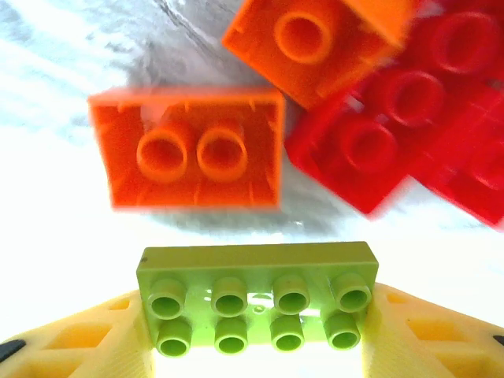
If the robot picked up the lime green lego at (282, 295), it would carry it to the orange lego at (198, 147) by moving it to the left in the frame.
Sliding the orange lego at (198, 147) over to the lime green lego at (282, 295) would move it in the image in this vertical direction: down.
